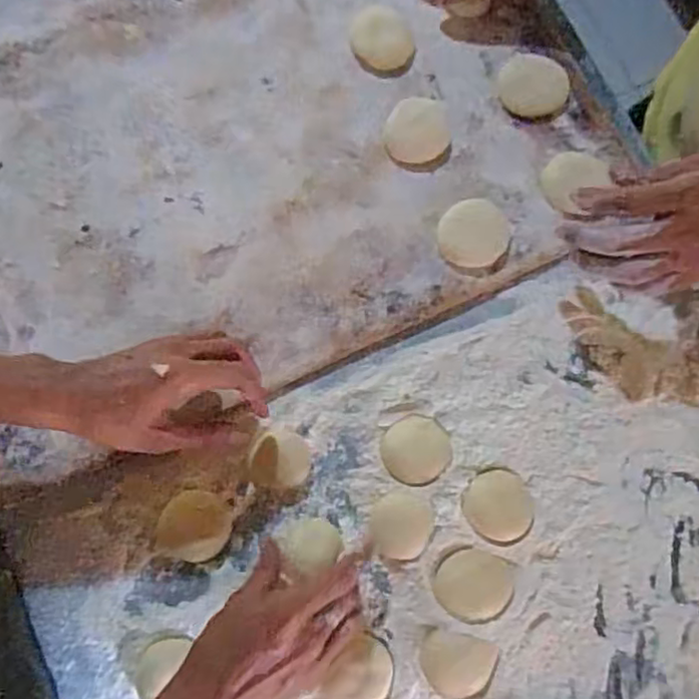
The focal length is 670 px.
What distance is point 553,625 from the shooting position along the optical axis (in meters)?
0.491

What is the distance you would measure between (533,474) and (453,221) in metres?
0.220

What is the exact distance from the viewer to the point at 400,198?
1.938ft

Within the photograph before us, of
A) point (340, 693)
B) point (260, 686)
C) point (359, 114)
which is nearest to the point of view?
point (260, 686)

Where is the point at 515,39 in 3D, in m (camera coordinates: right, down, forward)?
(0.147, -0.271, 0.635)

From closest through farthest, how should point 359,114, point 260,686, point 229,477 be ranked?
1. point 260,686
2. point 229,477
3. point 359,114

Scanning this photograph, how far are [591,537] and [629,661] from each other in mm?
97

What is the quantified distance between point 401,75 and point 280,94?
10.8cm

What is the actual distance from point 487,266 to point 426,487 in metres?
0.196

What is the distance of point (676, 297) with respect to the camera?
58.8 cm

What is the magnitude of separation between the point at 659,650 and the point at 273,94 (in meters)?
0.558

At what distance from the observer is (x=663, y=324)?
22.50 inches

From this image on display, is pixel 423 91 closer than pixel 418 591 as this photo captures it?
No

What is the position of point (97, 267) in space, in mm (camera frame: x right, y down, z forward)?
(-210, -66, 564)

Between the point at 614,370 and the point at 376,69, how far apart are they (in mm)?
333

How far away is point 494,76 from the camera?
61.8 centimetres

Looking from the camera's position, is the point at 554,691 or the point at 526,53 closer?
the point at 554,691

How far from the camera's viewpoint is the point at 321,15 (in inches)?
25.21

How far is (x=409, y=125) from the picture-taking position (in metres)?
0.609

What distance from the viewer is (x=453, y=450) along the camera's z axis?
52.1 cm

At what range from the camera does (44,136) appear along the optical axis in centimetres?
60.6

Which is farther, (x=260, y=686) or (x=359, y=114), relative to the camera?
(x=359, y=114)

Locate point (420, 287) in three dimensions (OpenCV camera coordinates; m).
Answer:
(0.059, -0.049, 0.568)
